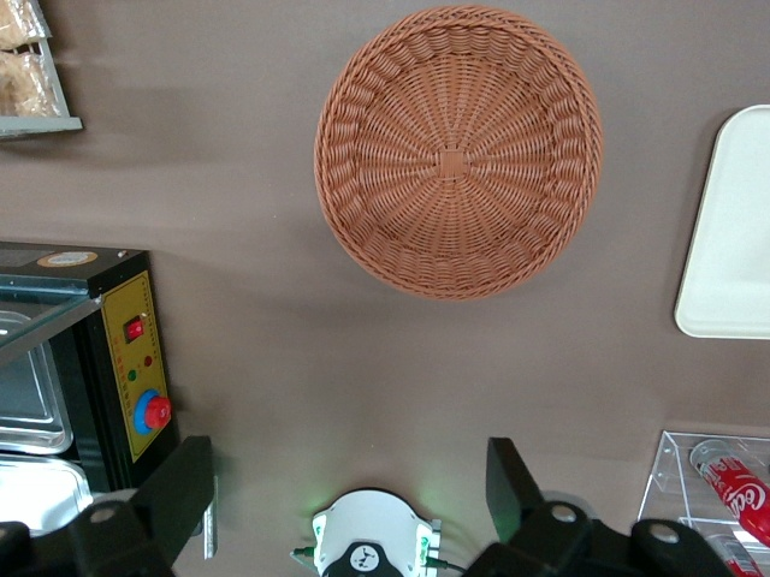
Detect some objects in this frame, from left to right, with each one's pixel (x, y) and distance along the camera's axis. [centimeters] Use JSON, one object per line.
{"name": "plastic-wrapped bread", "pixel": [28, 85], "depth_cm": 49.4}
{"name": "metal tray", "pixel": [34, 420], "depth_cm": 59.9}
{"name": "gray rack", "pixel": [43, 124], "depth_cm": 49.1}
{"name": "metal tray", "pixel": [45, 494], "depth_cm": 63.8}
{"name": "black yellow toy oven", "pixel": [83, 378], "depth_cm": 52.9}
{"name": "round wicker basket", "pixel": [458, 149], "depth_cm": 51.8}
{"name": "clear plastic bin", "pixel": [675, 491], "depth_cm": 67.0}
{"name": "white rectangular tray", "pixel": [724, 292], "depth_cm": 55.9}
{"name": "red soda bottle", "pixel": [736, 487], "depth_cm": 55.8}

